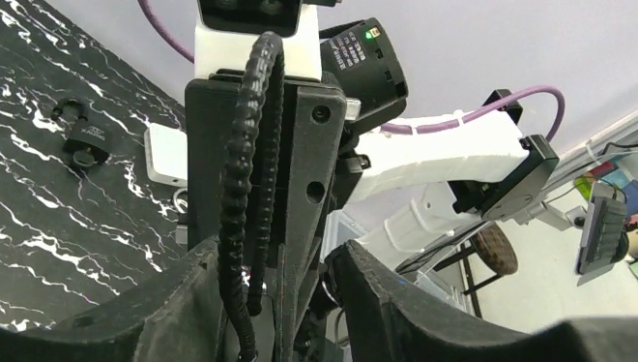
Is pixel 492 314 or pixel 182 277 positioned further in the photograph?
pixel 492 314

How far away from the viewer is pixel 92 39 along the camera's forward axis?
716 millimetres

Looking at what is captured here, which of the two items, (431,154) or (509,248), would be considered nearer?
(431,154)

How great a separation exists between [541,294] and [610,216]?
183.1cm

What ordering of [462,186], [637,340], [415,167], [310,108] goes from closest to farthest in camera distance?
[637,340]
[310,108]
[415,167]
[462,186]

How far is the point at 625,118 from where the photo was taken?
2.511ft

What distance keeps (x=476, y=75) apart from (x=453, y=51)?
0.061 meters

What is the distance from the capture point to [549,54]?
72.0cm

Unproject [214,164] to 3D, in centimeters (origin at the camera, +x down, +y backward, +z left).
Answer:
(-0.7, -17.1, 4.4)

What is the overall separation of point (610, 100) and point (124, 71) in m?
0.853

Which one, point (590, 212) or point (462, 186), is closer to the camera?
point (462, 186)

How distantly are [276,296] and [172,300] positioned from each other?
8.3cm

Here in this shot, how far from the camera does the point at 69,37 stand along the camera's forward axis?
67.9 centimetres

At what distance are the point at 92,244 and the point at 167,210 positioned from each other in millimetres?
133

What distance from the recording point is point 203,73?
7.47 inches

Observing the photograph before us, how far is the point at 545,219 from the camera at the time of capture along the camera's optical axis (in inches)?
36.81

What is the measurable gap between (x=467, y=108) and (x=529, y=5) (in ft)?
0.614

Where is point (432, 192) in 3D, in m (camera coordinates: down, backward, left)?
(0.014, -0.524, -0.138)

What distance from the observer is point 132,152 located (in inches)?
24.87

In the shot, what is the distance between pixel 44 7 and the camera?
678mm

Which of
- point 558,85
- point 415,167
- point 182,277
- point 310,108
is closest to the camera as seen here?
point 182,277

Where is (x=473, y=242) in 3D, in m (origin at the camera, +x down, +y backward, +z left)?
(0.266, -1.845, -0.661)

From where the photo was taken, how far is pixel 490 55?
2.384 feet
